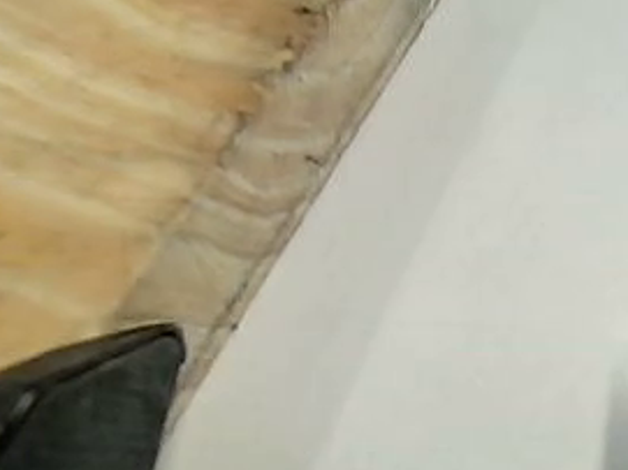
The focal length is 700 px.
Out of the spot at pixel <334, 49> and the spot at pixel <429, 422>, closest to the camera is the spot at pixel <429, 422>.
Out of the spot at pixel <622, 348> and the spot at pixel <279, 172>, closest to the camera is the spot at pixel <622, 348>.
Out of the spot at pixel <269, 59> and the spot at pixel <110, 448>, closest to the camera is the spot at pixel <110, 448>.
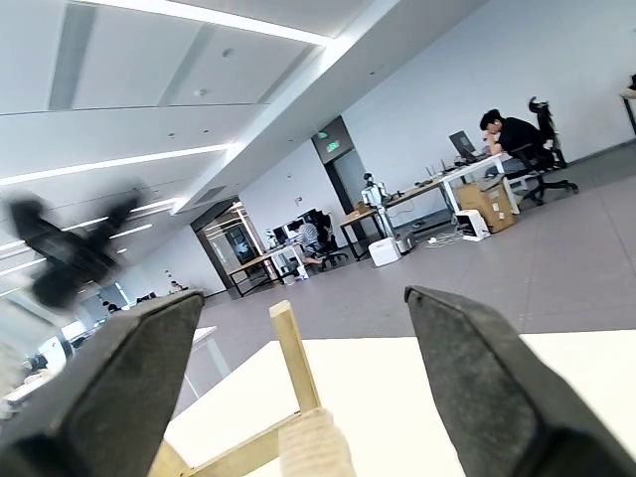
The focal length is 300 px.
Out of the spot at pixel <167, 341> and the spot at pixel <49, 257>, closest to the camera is the spot at pixel <167, 341>.
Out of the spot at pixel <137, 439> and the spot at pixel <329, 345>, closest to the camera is the spot at pixel <137, 439>.
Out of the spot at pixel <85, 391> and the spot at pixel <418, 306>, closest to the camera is the spot at pixel <85, 391>.
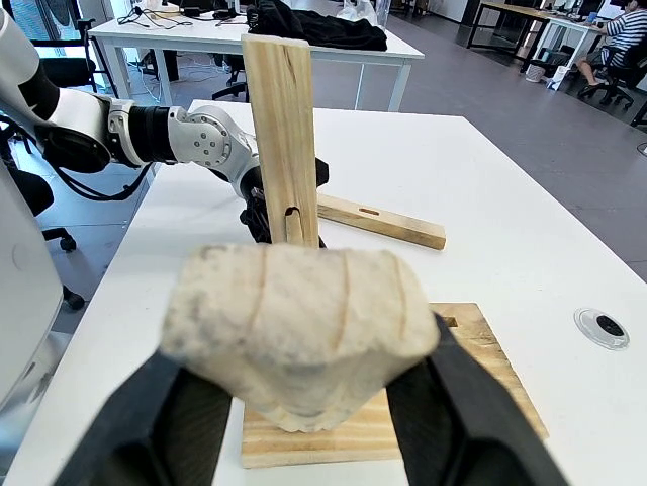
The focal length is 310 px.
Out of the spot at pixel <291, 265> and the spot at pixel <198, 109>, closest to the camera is the spot at pixel <291, 265>.
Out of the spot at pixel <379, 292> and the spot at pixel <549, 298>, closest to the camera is the spot at pixel <379, 292>.
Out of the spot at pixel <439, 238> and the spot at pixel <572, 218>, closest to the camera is the spot at pixel <439, 238>.
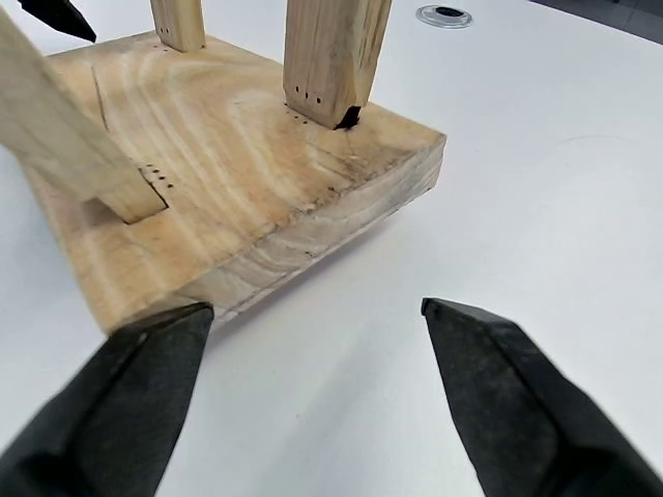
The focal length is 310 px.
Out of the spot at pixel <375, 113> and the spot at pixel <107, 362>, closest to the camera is the spot at pixel <107, 362>.
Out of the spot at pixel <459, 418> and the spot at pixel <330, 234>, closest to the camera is the spot at pixel <459, 418>.
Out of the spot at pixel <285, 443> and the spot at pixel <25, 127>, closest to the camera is the spot at pixel <25, 127>.
